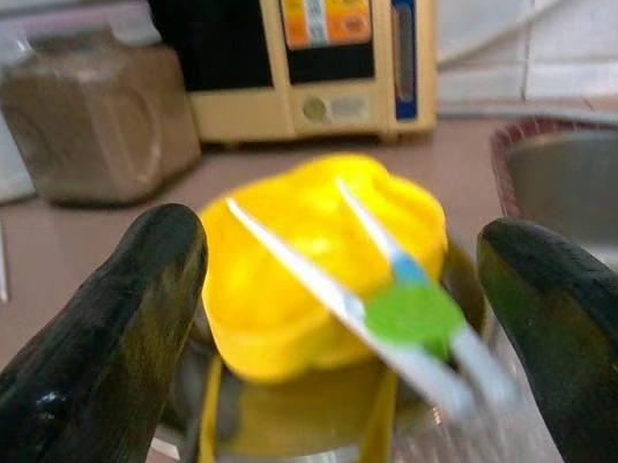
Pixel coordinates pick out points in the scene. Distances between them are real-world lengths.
Input: Length of the straight line joining pixel (265, 344) and pixel (66, 52)?
Output: 11.1 inches
Input: Please compute the straight-line distance between pixel (526, 258) and pixel (140, 328).
Output: 2.6 inches
Input: What's the camera's distance to pixel (538, 374)?
Output: 3.2 inches
